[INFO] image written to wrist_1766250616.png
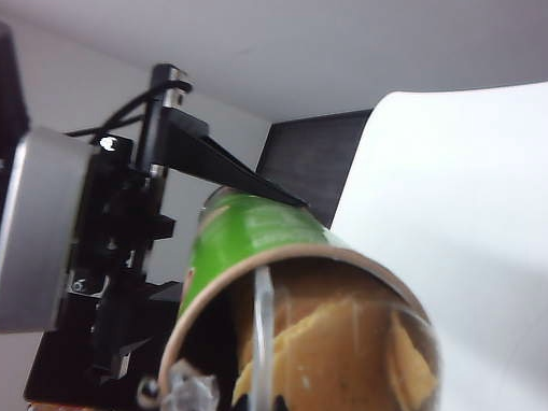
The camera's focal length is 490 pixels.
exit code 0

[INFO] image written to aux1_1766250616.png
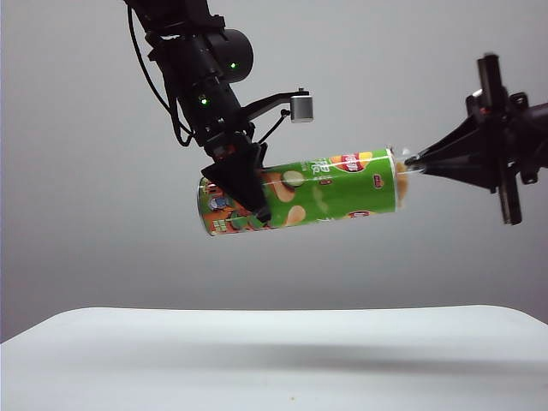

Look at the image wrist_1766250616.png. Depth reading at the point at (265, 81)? about 2.34 m
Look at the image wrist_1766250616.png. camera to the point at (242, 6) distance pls about 1.49 m
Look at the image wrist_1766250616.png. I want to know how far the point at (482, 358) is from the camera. about 0.34 m
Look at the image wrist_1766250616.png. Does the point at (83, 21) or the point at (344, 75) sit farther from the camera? the point at (83, 21)
